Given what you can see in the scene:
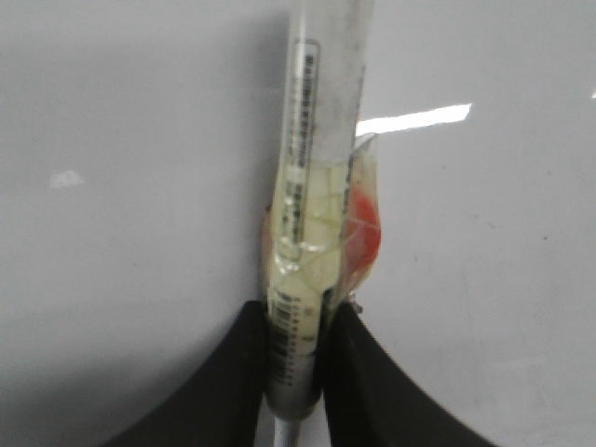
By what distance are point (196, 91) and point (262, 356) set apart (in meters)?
0.066

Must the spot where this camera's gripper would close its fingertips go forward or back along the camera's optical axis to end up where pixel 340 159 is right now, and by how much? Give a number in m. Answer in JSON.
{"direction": "back", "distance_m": 0.031}

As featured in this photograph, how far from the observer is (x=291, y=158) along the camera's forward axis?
0.278 ft

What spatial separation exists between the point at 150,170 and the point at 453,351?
0.097 meters

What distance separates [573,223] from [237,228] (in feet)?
0.299

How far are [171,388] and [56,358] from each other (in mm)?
32

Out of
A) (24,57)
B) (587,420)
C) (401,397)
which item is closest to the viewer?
(401,397)

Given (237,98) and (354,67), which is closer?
(354,67)

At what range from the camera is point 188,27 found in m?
0.113

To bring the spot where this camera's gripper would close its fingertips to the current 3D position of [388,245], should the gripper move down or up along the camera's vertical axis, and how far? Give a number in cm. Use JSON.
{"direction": "up", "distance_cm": 2.2}

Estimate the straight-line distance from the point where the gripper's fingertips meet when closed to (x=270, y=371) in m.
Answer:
0.014

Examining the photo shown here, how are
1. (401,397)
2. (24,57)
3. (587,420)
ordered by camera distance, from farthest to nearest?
1. (587,420)
2. (24,57)
3. (401,397)

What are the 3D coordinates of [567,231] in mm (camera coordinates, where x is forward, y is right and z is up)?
(127, 74, -7)

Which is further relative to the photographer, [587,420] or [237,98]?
[587,420]

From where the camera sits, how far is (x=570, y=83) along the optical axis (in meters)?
0.120

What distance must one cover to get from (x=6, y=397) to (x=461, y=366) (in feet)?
0.415

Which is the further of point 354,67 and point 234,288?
point 234,288

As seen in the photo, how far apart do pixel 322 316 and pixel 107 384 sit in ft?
0.224

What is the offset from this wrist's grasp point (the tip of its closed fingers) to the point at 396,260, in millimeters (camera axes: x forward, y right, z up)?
(9, 27, 18)

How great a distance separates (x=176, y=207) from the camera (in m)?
0.120

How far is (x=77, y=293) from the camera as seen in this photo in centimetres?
12.3

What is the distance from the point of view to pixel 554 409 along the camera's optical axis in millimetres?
136

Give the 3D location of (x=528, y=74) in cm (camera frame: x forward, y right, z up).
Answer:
(11.9, 5.9, 3.3)

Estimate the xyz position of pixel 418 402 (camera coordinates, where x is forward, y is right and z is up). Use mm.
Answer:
(73, 19, -31)

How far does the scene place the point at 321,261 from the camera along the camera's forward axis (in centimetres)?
9.2

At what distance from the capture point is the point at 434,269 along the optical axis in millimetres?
127

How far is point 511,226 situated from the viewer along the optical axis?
0.126 meters
